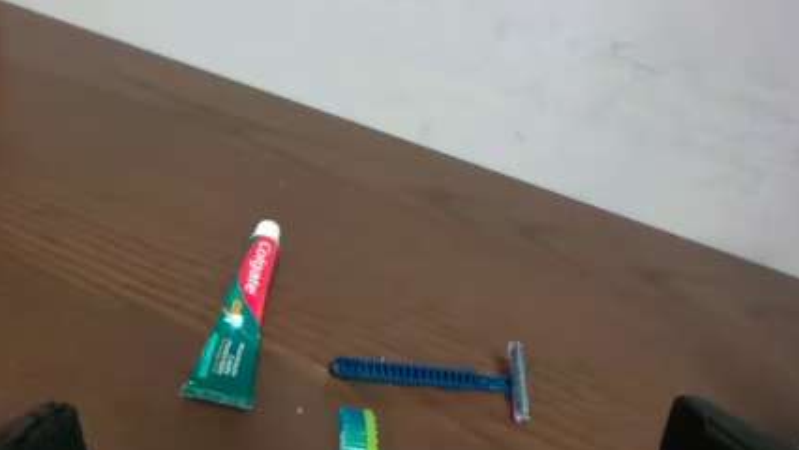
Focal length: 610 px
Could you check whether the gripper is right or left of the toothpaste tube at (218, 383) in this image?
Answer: Right.
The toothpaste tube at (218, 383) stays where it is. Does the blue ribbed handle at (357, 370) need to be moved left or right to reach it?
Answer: Left.
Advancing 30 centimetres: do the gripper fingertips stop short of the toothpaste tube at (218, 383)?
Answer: No.
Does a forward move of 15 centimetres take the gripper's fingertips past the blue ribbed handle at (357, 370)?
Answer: No.
